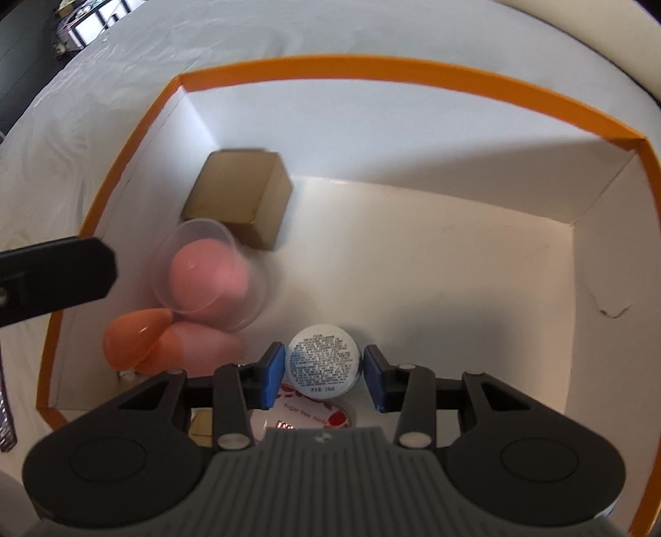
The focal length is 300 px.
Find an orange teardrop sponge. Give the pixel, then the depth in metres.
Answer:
(134, 341), 0.114 metres

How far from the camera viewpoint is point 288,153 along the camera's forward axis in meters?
0.216

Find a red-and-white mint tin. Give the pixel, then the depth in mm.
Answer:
(314, 415), 173 mm

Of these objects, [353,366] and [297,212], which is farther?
[297,212]

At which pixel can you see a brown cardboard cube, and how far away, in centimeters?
(238, 196), 19.4 centimeters

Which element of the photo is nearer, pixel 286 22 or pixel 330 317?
pixel 330 317

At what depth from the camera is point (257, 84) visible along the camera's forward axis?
15.3cm

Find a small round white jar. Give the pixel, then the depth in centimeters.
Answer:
[323,360], 15.1 centimeters

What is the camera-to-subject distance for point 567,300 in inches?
7.02

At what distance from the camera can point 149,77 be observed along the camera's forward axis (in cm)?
37.3

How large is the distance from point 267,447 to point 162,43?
723 mm

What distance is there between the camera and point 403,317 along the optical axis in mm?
197

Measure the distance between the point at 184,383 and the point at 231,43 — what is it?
1.633 ft

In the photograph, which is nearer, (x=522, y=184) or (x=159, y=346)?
(x=159, y=346)

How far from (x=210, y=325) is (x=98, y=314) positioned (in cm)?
7.1

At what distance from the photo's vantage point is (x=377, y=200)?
0.226 metres

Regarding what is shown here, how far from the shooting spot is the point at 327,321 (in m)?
0.204

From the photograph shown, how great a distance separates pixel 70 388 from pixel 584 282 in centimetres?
33.1

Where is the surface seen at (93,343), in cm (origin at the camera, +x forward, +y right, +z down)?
(13.4, -12.9, 3.5)

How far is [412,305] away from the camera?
0.199 m

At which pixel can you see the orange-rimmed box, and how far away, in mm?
(413, 74), 127 mm

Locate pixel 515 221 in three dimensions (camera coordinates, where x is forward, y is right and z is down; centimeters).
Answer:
(20.2, 14.5, -4.4)
